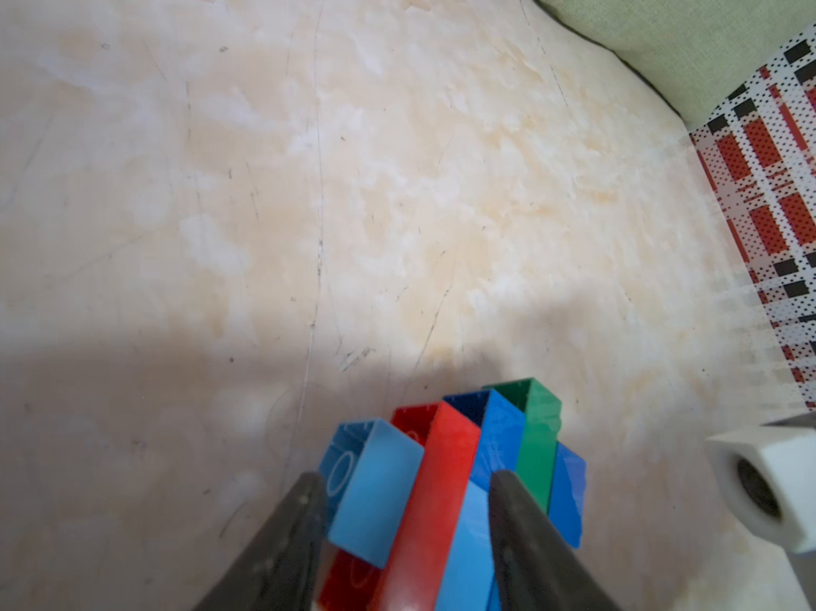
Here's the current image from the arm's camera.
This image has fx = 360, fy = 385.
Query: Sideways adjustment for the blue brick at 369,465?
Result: Left: 10 millimeters.
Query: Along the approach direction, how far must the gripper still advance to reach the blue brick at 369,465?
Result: 8 millimeters.
